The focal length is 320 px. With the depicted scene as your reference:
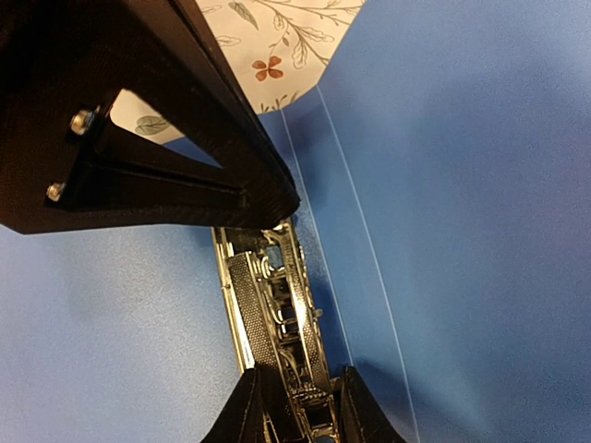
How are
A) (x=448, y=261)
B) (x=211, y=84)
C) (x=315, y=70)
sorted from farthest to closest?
(x=315, y=70)
(x=448, y=261)
(x=211, y=84)

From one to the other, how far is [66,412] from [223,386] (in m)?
0.09

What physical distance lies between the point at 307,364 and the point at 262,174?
0.06 m

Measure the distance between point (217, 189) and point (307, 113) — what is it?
0.172ft

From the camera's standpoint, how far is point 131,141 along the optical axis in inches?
3.30

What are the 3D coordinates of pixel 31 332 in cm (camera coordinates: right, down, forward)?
(-12.9, 5.5, 10.8)

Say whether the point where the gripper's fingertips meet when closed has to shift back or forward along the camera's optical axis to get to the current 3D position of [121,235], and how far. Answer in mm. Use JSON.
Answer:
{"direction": "forward", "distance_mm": 20}

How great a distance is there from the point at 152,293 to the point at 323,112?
0.313 feet

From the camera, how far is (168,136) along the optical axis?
12.2 cm

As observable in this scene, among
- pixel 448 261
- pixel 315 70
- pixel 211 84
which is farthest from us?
pixel 315 70

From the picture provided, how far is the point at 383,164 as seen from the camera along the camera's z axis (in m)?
0.11

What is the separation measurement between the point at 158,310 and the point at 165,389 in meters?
0.03

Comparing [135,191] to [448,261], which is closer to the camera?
[135,191]

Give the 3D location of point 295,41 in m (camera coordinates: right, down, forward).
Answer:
(-0.001, -0.081, 0.127)

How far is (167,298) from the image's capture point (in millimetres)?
107

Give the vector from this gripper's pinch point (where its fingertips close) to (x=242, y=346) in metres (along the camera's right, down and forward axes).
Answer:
(-0.019, -0.012, 0.001)

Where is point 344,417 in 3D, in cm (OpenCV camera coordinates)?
(1.3, 5.3, 7.3)

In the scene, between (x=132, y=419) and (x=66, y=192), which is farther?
(x=132, y=419)

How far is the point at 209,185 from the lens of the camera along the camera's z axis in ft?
0.28

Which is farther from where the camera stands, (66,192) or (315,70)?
(315,70)

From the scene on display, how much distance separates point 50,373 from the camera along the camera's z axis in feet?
0.34

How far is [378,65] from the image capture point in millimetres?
117

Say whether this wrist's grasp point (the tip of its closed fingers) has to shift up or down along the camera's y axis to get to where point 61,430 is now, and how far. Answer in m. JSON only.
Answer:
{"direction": "down", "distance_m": 0.049}

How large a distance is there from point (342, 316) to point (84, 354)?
4.28 inches

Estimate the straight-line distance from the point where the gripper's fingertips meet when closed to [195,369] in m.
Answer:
0.04

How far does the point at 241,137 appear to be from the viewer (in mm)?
65

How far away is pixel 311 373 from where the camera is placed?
0.09 metres
